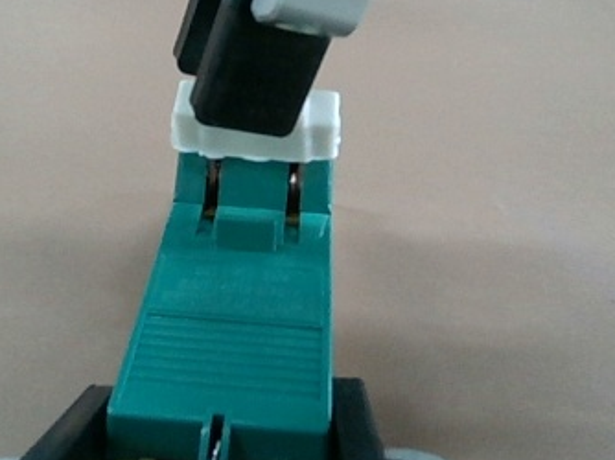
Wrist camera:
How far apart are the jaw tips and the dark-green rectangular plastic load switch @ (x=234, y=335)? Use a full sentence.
From the fingertips, the distance to the dark-green rectangular plastic load switch @ (x=234, y=335) comes to 3.0 cm.
